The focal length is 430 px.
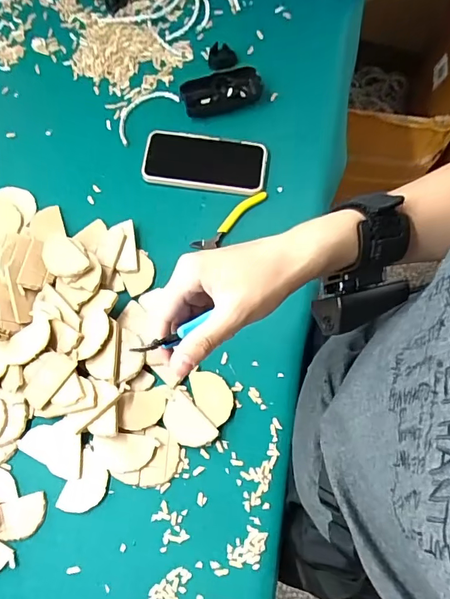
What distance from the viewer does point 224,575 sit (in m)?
0.420

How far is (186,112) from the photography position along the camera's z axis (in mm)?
649

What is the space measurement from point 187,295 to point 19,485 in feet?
1.063

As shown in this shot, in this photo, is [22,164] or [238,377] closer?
[238,377]

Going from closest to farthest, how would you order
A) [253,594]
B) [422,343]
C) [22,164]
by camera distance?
[422,343] → [253,594] → [22,164]

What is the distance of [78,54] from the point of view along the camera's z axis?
0.686 metres

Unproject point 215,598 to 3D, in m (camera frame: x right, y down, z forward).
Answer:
(-0.009, 0.314, 0.409)

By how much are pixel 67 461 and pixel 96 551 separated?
0.102 m

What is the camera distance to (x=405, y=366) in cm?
25.9

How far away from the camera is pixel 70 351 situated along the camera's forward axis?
1.541 ft

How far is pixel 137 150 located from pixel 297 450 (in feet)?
1.526

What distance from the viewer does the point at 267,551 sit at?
43.3 centimetres

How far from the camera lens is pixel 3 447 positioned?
17.39 inches

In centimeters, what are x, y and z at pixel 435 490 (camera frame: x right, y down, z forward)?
(8.9, 8.4, 18.9)

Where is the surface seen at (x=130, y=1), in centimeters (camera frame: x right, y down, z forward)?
(-15.5, -44.8, 73.3)

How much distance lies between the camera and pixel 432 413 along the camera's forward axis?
209 millimetres

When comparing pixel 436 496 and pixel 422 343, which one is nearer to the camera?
pixel 436 496

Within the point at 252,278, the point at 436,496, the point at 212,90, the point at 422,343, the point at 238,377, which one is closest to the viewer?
the point at 436,496

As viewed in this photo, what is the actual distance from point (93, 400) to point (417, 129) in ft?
3.118

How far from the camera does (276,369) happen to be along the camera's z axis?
0.518m

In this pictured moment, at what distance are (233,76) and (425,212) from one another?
43.8 centimetres

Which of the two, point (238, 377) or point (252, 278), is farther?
point (238, 377)

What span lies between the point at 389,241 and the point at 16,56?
64.7 centimetres
